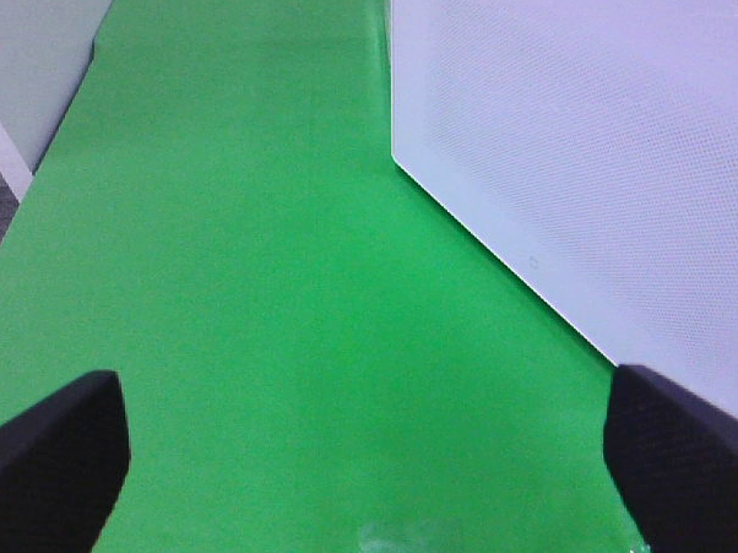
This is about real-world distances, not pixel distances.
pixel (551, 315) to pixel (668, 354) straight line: 10.3 centimeters
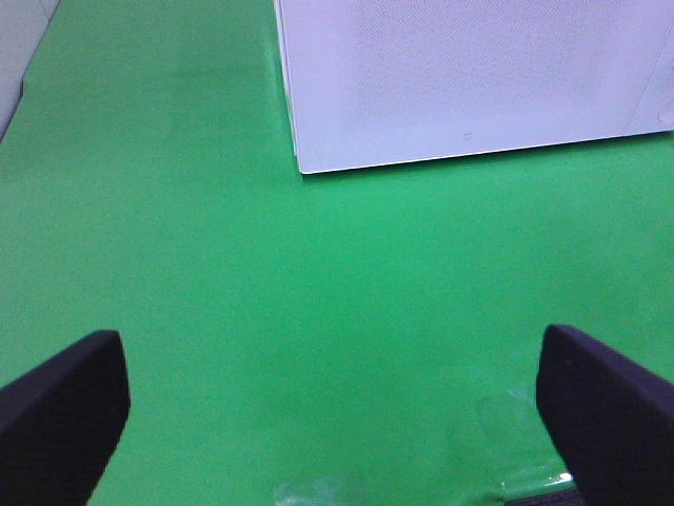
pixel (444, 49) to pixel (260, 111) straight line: 26.3 centimeters
